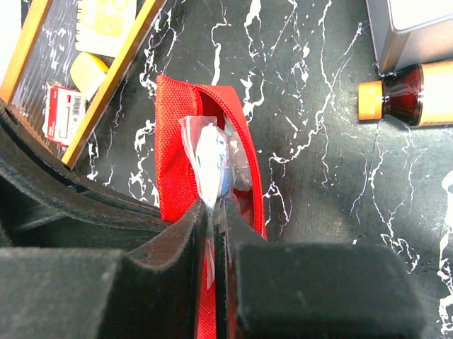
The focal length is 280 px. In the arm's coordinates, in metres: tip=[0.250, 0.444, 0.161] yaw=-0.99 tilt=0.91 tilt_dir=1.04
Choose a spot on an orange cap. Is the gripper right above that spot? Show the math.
Orange cap: pixel (370, 91)
Where the gripper would land: (284, 178)
Offset right in the image ~ 0.072 m
Offset up in the image ~ 0.073 m
Image right, in the arm's axes = (cos(yaw), sin(yaw)) = (cos(-0.99), sin(-0.99)) = (0.549, -0.836)
Image up, in the arm's axes = (-sin(yaw), cos(yaw)) = (0.836, 0.549)
Move = offset right * image right + offset up * image up = 0.072 * (0.549, -0.836) + 0.073 * (0.836, 0.549) = (0.101, -0.020) m
Goal = tip + move = (0.250, 0.444) + (0.101, -0.020) = (0.351, 0.424) m
Length of the move = sqrt(0.101**2 + (-0.020)**2) = 0.103 m
Lined up (within 0.02 m)? 0.103 >= 0.02, so no
